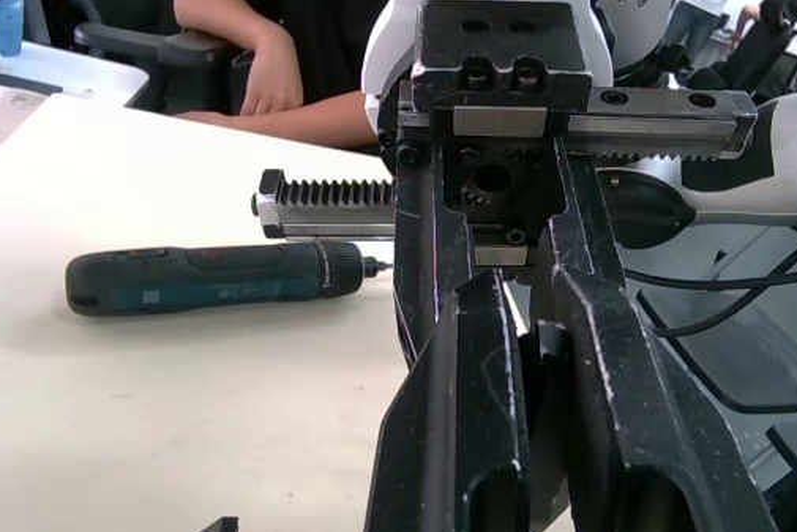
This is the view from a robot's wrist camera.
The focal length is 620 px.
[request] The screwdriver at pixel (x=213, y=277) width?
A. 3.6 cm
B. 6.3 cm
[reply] A. 3.6 cm
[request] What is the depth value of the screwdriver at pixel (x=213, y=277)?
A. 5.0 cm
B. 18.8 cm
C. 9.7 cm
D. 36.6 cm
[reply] D. 36.6 cm
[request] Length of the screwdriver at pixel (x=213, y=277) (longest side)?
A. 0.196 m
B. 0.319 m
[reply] A. 0.196 m
